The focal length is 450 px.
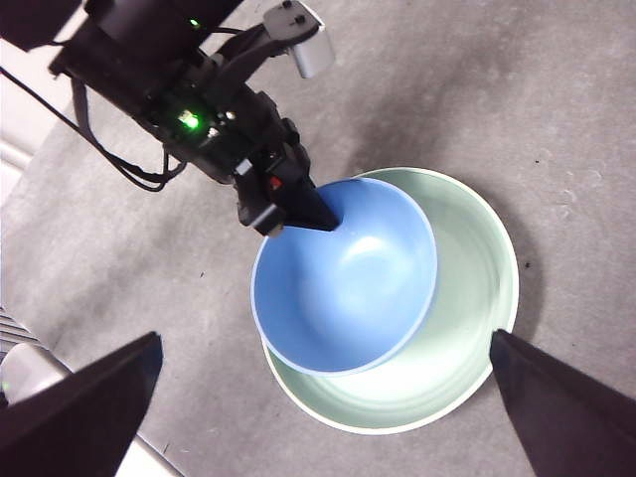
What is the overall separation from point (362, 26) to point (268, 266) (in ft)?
1.000

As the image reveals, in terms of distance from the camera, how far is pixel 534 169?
33.6 centimetres

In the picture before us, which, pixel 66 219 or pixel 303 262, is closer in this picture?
pixel 303 262

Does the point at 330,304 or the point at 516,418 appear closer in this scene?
the point at 516,418

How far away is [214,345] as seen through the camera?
40.9 cm

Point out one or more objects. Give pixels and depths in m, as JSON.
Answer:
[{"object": "plate", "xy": [477, 299], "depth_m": 0.316}, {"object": "bowl", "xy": [343, 273], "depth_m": 0.361}]

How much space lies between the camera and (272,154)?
29.4 centimetres

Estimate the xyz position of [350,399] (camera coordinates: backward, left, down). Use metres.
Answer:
(-0.331, -0.018, 0.120)

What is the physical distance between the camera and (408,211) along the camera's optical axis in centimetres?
31.0

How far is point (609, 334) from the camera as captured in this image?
0.893 feet

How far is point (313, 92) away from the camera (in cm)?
48.5

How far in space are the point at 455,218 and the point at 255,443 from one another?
0.235 m

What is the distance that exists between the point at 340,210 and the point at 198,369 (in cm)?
19.8

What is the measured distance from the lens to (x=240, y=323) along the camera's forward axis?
40.5 centimetres

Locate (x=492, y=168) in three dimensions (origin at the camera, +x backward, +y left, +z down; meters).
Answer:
(-0.352, -0.130, -0.054)

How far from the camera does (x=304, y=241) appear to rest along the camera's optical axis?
1.178 ft

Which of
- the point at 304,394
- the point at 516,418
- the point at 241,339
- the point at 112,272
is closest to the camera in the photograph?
the point at 516,418

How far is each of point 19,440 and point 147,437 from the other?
1.236ft
